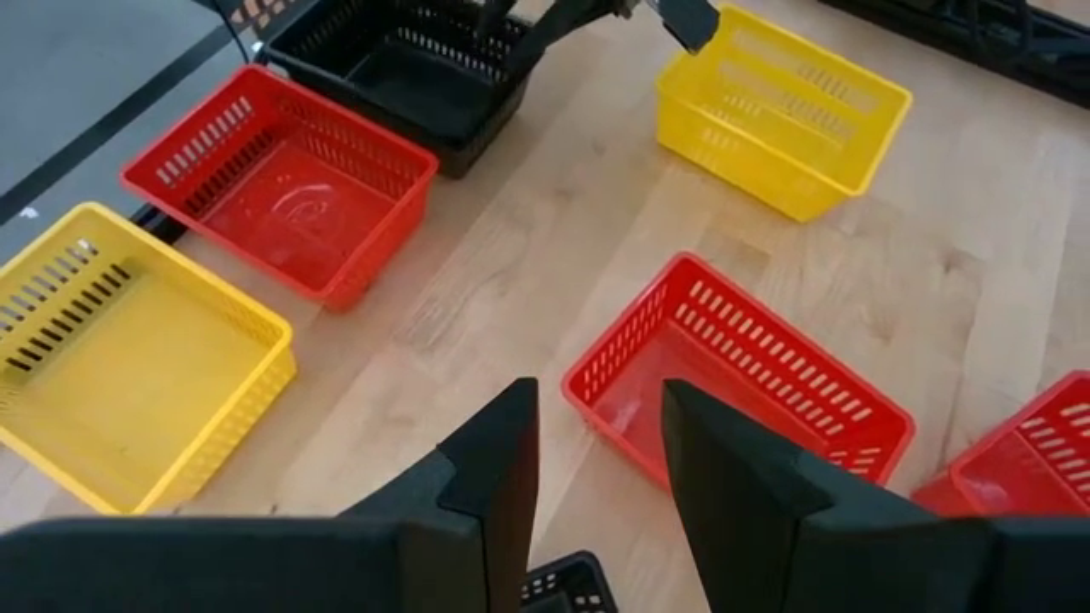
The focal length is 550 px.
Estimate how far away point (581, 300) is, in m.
0.358
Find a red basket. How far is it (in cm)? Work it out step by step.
Pixel: (275, 171)
Opposite edges: (239, 252), (328, 101)
Span in the image = √((328 - 239)² + (252 - 101)²) = 175 px
True span ≈ 11.2 cm
Distance = focal length × true span / span in the image = 550 × 11.2 / 175 = 35.2 cm
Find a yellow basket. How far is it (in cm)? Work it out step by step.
Pixel: (777, 113)
Opposite edges: (737, 184), (809, 43)
Span in the image = √((809 - 737)² + (184 - 43)²) = 158 px
True span ≈ 11.4 cm
Distance = focal length × true span / span in the image = 550 × 11.4 / 158 = 39.7 cm
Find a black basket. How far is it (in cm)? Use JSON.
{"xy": [392, 57], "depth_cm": 42.5}
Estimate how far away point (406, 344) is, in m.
0.338
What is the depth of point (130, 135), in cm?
132.5
